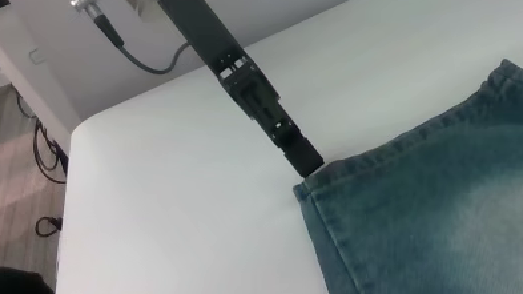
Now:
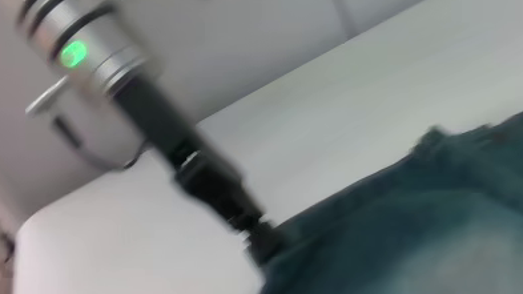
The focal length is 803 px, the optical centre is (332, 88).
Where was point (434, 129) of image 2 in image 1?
[504, 64]
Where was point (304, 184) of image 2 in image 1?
[365, 109]
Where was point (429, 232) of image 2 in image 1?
[497, 164]
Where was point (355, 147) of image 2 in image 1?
[421, 76]
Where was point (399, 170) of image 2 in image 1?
[468, 102]
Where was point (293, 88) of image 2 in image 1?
[357, 14]
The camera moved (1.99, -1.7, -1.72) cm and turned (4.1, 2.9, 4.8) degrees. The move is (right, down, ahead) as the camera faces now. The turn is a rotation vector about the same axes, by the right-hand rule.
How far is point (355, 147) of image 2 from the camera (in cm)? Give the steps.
Match in image 1: (421, 76)
Lens distortion: small
Corrected for the turn = (421, 76) rotated by (-4.1, -2.9, -4.8) degrees = (381, 128)
Disparity in x = 381 - 355 = 26 px
Pixels from centre = 381 - 332 = 49 px
Depth = (focal length × move right - pixels from centre × move ahead) / disparity = (803 × 1.99 - 49 × (-1.72)) / 26 = (1597.97 - (-84.28)) / 26 = 1682.25 / 26 = 64.7 cm
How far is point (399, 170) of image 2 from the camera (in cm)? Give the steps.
Match in image 1: (468, 102)
Lens distortion: small
Corrected for the turn = (468, 102) rotated by (-4.1, -2.9, -4.8) degrees = (430, 150)
Disparity in x = 430 - 399 = 31 px
Pixels from centre = 430 - 332 = 98 px
Depth = (focal length × move right - pixels from centre × move ahead) / disparity = (803 × 1.99 - 98 × (-1.72)) / 31 = (1597.97 - (-168.56)) / 31 = 1766.53 / 31 = 57.0 cm
